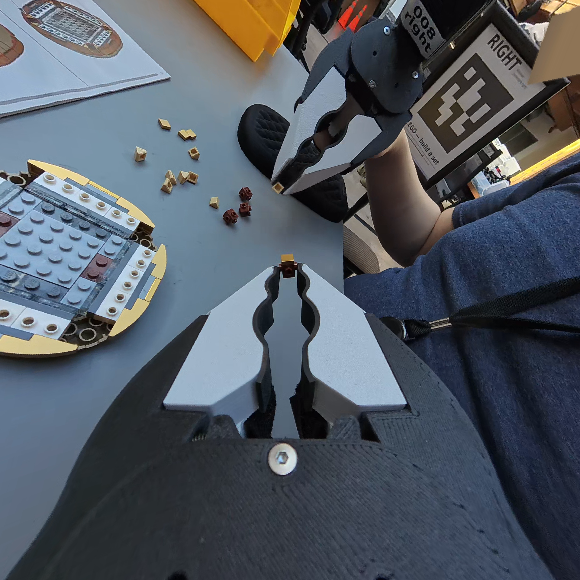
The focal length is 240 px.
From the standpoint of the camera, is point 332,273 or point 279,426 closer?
point 279,426

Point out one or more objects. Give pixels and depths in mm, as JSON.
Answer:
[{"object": "yellow bin", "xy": [251, 25], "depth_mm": 361}, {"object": "small brown studded brick", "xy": [288, 272], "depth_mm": 149}, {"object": "blue shirt", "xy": [483, 372], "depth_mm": 177}]

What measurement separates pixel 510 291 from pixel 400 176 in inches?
8.25

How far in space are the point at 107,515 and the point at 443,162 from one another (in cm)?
88.0

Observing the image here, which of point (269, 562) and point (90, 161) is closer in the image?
point (269, 562)

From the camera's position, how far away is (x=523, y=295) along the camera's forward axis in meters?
0.182

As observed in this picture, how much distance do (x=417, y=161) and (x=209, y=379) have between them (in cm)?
86.9

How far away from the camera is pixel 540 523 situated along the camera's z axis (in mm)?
133

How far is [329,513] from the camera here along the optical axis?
0.043 metres

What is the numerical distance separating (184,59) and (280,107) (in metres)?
0.160

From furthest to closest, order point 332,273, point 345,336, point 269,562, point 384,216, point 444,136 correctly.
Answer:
point 444,136
point 384,216
point 332,273
point 345,336
point 269,562

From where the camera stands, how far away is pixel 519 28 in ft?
1.724

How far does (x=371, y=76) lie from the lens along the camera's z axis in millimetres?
201

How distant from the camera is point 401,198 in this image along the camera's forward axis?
0.352 m

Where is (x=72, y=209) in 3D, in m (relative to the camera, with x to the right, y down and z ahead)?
(-0.118, -0.044, 0.132)

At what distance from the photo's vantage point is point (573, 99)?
4.905 meters

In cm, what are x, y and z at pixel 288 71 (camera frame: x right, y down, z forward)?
(-0.3, -43.9, 48.8)

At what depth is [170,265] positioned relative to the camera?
0.567 ft
